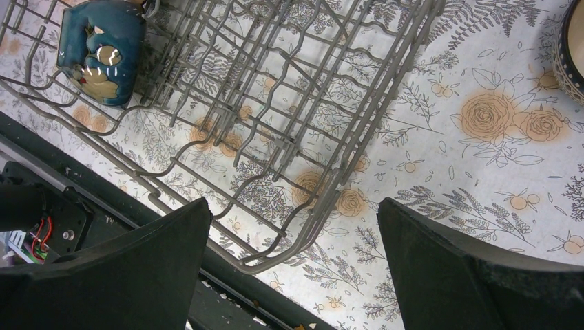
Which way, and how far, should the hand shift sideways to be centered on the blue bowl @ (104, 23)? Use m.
Measured sideways from the fingers, the position of the blue bowl @ (104, 23) is 0.187 m left.
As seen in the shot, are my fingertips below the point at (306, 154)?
Yes.
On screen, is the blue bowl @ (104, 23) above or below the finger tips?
The blue bowl @ (104, 23) appears above the finger tips in the photo.
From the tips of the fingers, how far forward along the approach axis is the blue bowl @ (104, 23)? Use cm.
Depth-wise, along the approach, the blue bowl @ (104, 23) lies in front of the fingers by 21.3 cm.
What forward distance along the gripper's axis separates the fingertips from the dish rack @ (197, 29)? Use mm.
Measured along the approach axis, the fingertips are short of the dish rack @ (197, 29) by 280 mm.
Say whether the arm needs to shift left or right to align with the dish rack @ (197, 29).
With the gripper as reference, the dish rack @ (197, 29) sits to the left.
